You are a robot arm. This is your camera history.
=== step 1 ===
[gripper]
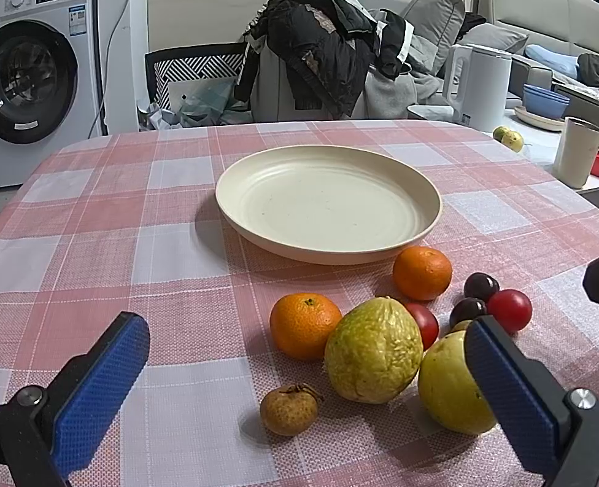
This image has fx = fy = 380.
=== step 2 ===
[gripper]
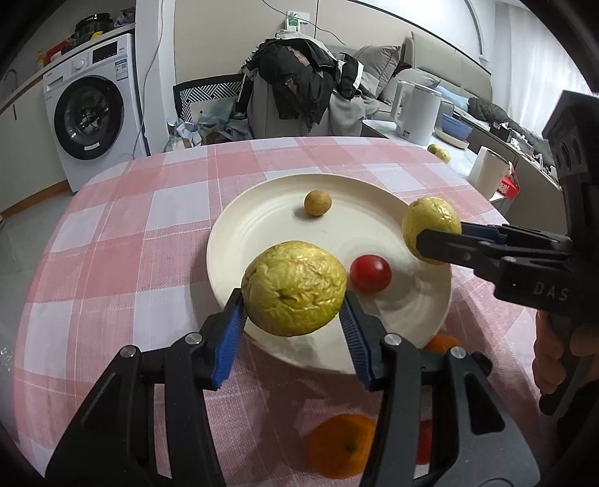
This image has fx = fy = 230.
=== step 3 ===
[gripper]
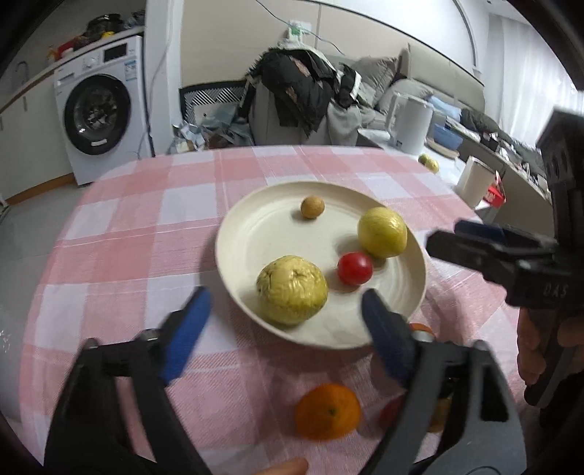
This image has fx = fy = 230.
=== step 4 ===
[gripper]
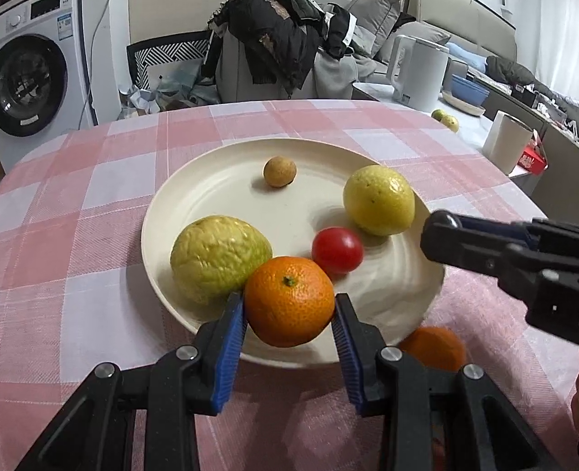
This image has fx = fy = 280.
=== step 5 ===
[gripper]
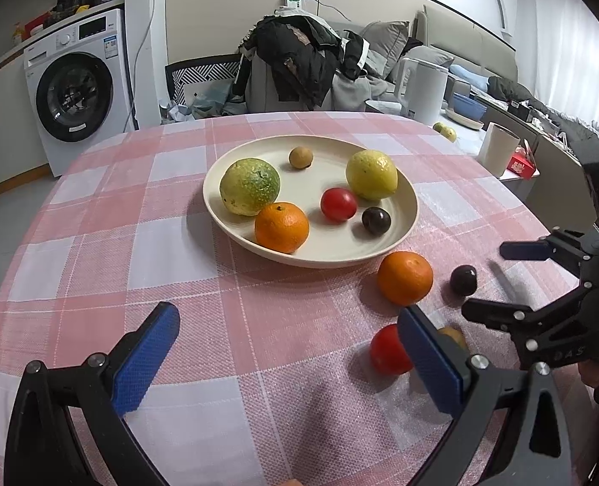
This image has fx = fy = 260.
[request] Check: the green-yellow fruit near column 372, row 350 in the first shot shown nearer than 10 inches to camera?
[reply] yes
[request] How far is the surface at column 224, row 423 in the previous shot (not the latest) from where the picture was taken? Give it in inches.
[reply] It's roughly 4.3 inches from the lens.
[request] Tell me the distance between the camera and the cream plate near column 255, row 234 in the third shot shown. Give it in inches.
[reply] Depth: 8.6 inches.
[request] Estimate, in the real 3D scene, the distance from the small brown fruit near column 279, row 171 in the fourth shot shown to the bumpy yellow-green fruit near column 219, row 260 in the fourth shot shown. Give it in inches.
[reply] I'd say 4.5 inches.
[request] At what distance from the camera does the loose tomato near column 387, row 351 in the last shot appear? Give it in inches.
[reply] Around 5.0 inches.
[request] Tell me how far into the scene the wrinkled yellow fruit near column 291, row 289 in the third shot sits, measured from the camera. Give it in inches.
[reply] The camera is 5.2 inches from the wrinkled yellow fruit near column 291, row 289 in the third shot.
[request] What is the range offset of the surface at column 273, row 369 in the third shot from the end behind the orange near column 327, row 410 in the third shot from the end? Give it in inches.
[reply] My estimate is 1.7 inches.
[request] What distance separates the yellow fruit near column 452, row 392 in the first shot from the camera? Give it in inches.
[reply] The camera is 5.7 inches from the yellow fruit near column 452, row 392 in the first shot.
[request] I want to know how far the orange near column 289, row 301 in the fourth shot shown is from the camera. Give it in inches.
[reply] It's roughly 4.1 inches from the lens.
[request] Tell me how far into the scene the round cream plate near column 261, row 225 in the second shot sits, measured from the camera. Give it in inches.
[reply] About 8.1 inches.
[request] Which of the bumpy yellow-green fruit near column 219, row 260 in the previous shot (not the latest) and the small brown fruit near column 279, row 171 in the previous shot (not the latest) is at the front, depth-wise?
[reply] Should be the bumpy yellow-green fruit.
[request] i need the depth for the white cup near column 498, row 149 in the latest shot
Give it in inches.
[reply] Around 19.7 inches.
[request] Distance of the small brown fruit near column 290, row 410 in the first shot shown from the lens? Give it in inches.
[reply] It's roughly 6.1 inches from the lens.
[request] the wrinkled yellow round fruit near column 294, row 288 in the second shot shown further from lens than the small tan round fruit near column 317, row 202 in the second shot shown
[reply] no
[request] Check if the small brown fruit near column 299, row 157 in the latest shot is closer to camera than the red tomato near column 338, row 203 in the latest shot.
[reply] no
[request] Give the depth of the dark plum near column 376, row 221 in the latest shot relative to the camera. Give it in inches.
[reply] 8.1 inches or so.
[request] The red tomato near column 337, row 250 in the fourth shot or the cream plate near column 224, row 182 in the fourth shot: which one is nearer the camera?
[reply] The red tomato, I think.
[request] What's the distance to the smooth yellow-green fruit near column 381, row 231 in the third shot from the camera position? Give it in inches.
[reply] Maybe 7.3 inches.
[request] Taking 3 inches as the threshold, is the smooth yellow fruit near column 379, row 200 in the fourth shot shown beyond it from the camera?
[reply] yes
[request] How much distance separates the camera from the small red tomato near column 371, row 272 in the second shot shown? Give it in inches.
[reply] About 5.9 inches.
